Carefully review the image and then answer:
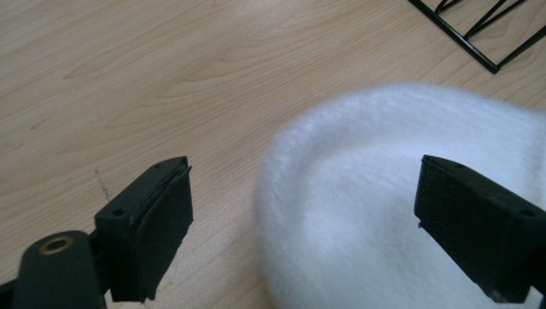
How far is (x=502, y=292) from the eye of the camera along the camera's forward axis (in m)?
0.068

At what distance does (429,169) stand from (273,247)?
0.248ft

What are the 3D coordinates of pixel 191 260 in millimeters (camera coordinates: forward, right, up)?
(160, -47, -61)

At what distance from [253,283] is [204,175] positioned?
7.1cm

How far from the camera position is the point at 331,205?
146mm

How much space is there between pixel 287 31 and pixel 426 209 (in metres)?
0.175

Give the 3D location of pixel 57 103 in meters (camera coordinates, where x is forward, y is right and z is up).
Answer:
(0.195, -0.152, 0.036)

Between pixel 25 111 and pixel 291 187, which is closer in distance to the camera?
pixel 291 187

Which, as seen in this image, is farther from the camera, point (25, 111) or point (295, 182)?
point (25, 111)

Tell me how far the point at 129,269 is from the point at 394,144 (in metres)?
0.139

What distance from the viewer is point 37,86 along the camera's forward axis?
0.200 meters

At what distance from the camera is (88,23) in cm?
22.1

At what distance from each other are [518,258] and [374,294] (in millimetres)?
81

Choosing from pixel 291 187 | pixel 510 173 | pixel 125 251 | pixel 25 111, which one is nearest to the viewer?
pixel 125 251

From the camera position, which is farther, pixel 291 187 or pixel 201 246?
pixel 201 246

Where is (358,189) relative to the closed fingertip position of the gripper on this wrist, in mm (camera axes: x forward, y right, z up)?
(33, 35, -11)

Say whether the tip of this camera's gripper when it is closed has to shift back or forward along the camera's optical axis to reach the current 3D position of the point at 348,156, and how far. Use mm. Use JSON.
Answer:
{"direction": "forward", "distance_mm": 37}

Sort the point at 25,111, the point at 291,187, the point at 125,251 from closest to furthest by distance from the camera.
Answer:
1. the point at 125,251
2. the point at 291,187
3. the point at 25,111

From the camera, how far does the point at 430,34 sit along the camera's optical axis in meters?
0.218

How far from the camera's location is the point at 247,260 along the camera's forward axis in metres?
0.160

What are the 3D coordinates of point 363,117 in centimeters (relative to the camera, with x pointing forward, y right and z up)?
(14.6, 4.7, 1.9)

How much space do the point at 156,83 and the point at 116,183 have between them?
0.076 m

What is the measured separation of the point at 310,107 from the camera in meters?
0.195

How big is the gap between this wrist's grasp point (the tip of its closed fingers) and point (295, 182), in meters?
0.026

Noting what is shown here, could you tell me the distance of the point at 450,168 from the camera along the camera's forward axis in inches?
3.34

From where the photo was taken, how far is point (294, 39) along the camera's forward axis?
0.216 meters

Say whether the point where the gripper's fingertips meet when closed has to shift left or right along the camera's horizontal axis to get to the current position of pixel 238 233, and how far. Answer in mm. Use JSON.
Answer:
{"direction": "left", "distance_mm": 30}
